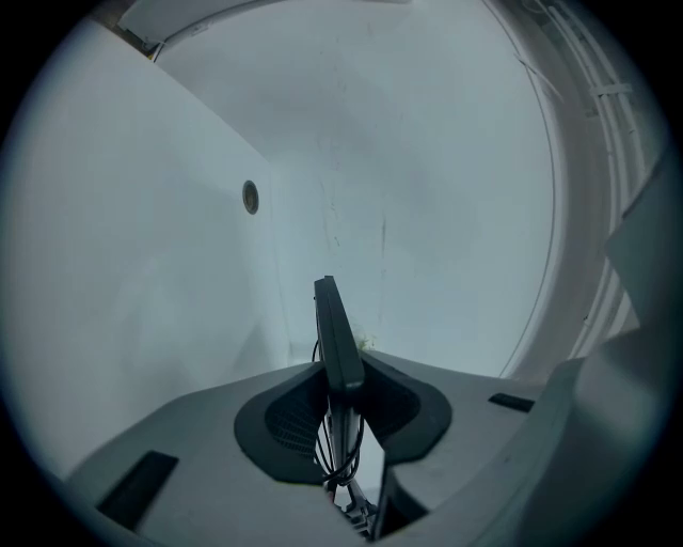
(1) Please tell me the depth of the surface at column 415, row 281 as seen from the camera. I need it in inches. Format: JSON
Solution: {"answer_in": 19.5}
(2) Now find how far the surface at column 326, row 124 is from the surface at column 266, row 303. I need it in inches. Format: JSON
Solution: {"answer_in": 19.3}
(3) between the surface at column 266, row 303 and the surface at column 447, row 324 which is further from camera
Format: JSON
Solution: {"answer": "surface at column 447, row 324"}
